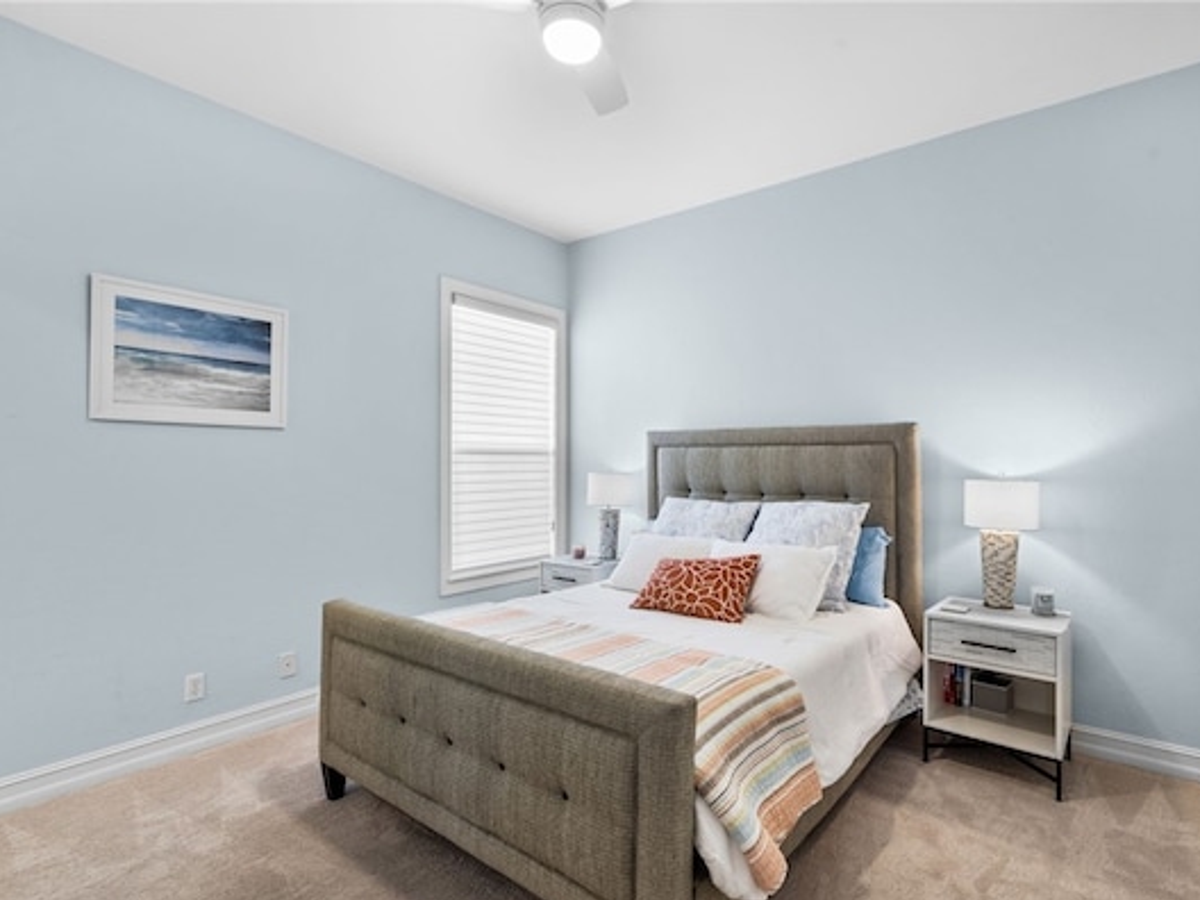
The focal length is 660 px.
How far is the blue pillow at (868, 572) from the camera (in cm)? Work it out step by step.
Edge pixels: (876, 526), (864, 605)
Real span ≈ 37.1 cm
Span in the image = √((876 - 864)² + (605 - 526)²) = 80 px
Depth = focal length × real span / span in the image = 660 × 37.1 / 80 = 306.1 cm
